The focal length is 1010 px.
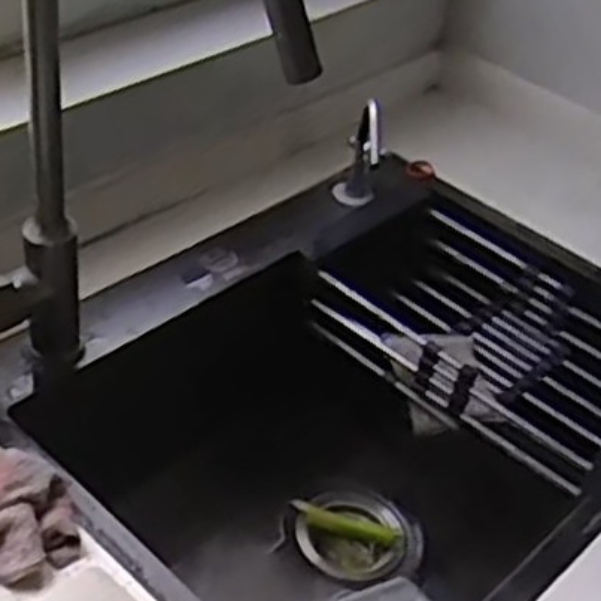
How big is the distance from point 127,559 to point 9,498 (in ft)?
0.315

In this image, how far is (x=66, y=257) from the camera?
0.814 meters

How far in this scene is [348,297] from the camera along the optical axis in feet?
3.505

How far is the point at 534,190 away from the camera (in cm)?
145.1

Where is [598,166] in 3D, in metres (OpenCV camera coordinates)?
(0.384, -0.173, 1.352)

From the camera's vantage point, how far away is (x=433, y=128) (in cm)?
148.8

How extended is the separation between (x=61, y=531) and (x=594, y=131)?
0.903 m

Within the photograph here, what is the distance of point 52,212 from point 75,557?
26.8 cm

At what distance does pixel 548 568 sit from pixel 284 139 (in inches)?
24.07

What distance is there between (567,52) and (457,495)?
1.919 ft

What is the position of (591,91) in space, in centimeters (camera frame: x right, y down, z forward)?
(36.0, -25.9, 130.2)

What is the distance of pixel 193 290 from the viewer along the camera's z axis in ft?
3.305

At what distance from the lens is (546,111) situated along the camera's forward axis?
4.440 ft

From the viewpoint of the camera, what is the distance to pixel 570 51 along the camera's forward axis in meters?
1.282

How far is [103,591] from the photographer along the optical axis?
2.250ft

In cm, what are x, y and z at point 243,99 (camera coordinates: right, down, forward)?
(-6.6, -23.0, 116.1)

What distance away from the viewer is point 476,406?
40.07 inches

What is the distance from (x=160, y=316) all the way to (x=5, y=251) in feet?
0.514
